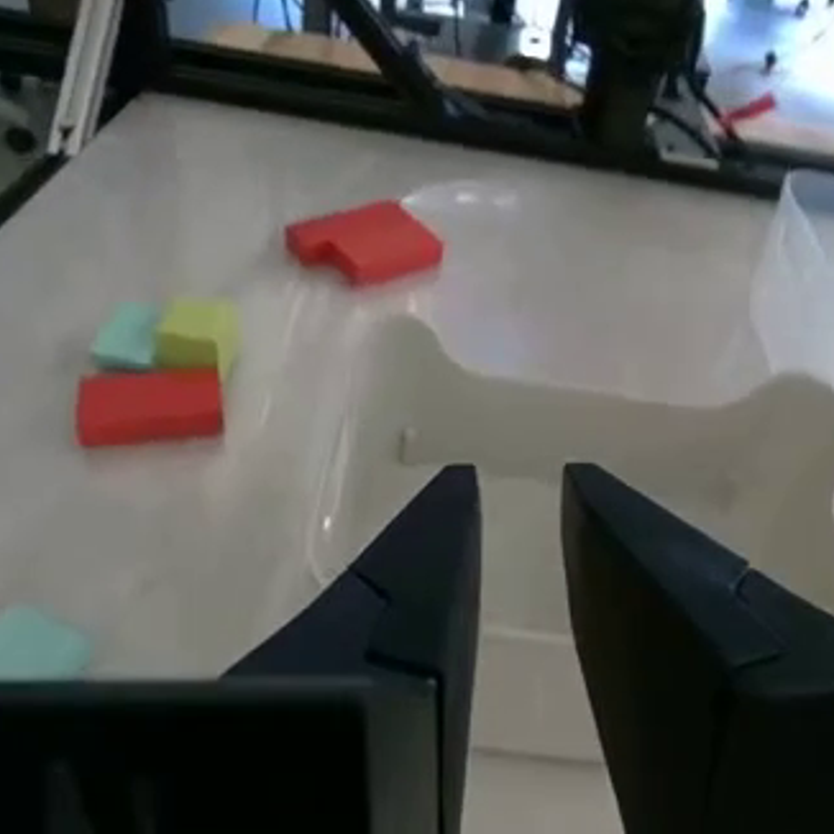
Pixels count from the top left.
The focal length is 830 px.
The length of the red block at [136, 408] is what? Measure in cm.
roughly 5.9 cm

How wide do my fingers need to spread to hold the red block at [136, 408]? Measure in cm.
roughly 2.9 cm

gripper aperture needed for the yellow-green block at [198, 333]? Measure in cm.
roughly 3.7 cm

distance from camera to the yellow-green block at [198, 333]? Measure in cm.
roughly 37.9 cm

